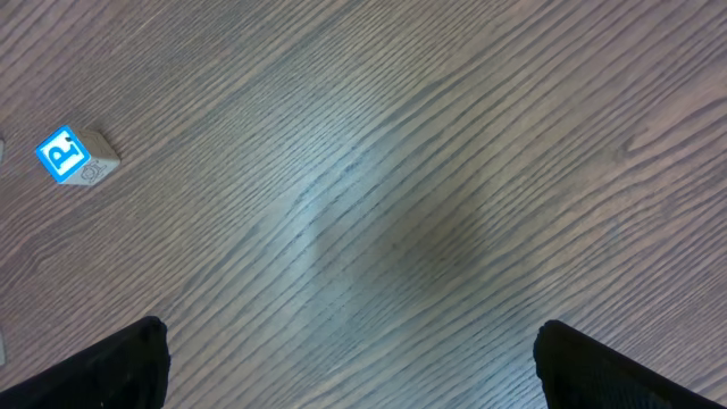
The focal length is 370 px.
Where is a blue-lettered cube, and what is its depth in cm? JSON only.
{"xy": [76, 155], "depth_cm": 24.8}
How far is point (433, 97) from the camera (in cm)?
26.4
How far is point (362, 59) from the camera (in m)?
0.266
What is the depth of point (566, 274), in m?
0.261
